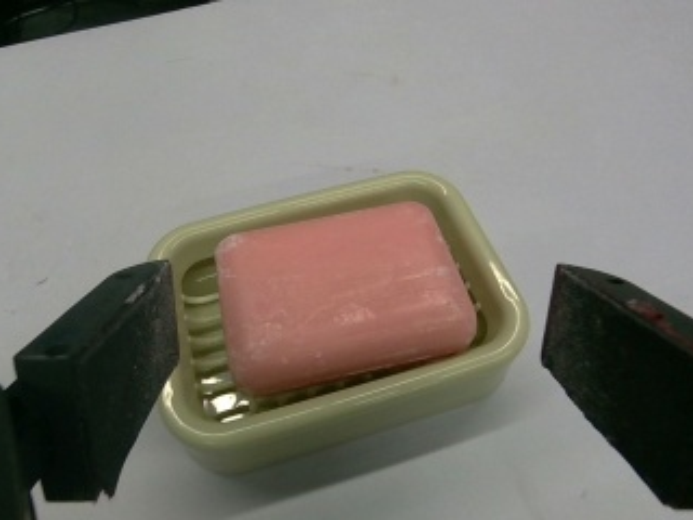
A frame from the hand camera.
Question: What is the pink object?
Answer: It is a bar of soap.

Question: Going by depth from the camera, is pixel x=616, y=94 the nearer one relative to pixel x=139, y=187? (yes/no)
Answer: No.

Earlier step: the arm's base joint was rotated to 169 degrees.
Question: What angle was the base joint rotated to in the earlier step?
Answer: 169 degrees

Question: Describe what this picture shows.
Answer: A pink bar of soap sits in a pale green dish on a white surface, with a dark gripper jaw on either side.

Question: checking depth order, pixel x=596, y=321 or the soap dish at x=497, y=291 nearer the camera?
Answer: Pixel x=596, y=321.

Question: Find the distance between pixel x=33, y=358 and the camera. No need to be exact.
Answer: Approximately 61 mm.

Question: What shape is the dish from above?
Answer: Rectangular with rounded corners

